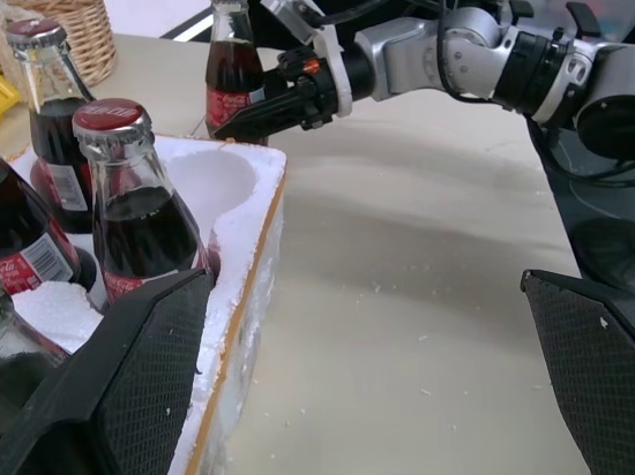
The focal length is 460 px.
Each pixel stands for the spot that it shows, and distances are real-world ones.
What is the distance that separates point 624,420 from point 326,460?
21.6 cm

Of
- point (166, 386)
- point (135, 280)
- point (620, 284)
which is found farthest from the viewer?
point (620, 284)

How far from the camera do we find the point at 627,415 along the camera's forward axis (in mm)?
67

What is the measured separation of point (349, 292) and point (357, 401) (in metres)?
0.088

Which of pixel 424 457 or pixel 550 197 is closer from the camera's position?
pixel 424 457

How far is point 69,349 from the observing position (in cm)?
19.9

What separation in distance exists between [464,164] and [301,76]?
217 mm

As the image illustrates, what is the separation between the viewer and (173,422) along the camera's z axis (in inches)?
3.10

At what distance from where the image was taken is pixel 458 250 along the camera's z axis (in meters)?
0.384

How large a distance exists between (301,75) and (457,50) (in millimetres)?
119

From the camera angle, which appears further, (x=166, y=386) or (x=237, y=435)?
(x=237, y=435)

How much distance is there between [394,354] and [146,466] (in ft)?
0.838

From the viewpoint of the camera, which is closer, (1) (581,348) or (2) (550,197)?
(1) (581,348)

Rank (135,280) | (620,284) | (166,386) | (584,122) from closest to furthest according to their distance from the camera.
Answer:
(166,386) → (135,280) → (584,122) → (620,284)

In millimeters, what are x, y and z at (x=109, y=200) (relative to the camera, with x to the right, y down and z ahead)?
(-87, -16, 192)

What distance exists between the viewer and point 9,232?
0.214 meters

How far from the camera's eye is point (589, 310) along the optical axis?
77mm

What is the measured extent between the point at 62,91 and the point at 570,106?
1.116 ft

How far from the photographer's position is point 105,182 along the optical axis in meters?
0.187

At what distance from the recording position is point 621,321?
2.77 inches

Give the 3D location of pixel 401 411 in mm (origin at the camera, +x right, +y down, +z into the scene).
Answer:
(52, 108, 278)

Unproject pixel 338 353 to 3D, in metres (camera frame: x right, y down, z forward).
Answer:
(0.014, 0.079, 0.306)

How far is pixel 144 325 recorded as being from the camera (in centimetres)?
7.0
